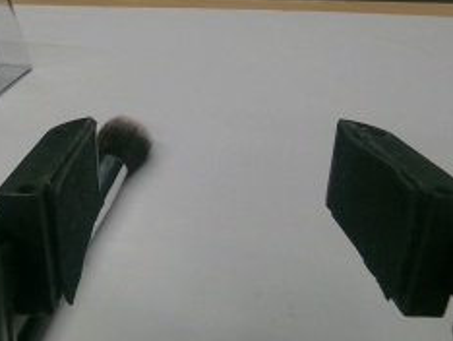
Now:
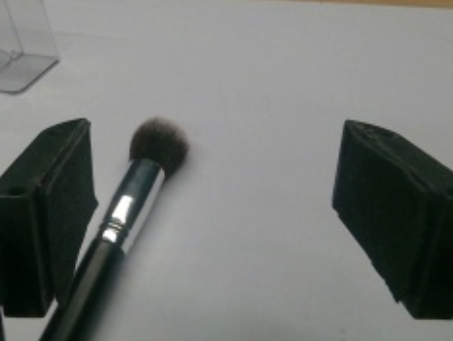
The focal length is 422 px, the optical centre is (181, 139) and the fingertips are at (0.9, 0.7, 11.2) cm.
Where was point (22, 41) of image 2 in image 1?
out of view
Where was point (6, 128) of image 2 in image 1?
out of view
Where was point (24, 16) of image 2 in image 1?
out of view
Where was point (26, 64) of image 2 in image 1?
out of view
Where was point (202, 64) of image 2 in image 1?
[170, 69]
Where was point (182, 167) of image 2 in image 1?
[146, 163]
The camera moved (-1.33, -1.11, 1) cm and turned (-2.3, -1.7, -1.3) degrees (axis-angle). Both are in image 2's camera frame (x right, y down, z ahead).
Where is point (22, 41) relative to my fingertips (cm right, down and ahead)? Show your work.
Match in image 1: out of view, so can't triangulate
Estimated depth ≈ 31.0 cm
Right of the camera = (x - centre x) * depth / focal length = (22 - 181) * 31.0 / 422 = -11.7 cm
Down from the camera = (y - centre y) * depth / focal length = (41 - 139) * 31.0 / 422 = -7.2 cm
From the fingertips = (right, down, depth) - fingertips = (-11.7, -7.2, 31.0) - (0.9, 0.7, 11.2) = (-12.6, -7.9, 19.8) cm
Is that point where the fingertips would close? no
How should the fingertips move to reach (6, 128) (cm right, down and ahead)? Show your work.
Match in image 1: out of view, so can't triangulate
Estimated depth ≈ 28.5 cm
Right of the camera = (x - centre x) * depth / focal length = (6 - 181) * 28.5 / 422 = -11.8 cm
Down from the camera = (y - centre y) * depth / focal length = (128 - 139) * 28.5 / 422 = -0.7 cm
From the fingertips = (right, down, depth) - fingertips = (-11.8, -0.7, 28.5) - (0.9, 0.7, 11.2) = (-12.7, -1.4, 17.3) cm
Is that point where the fingertips would close? no
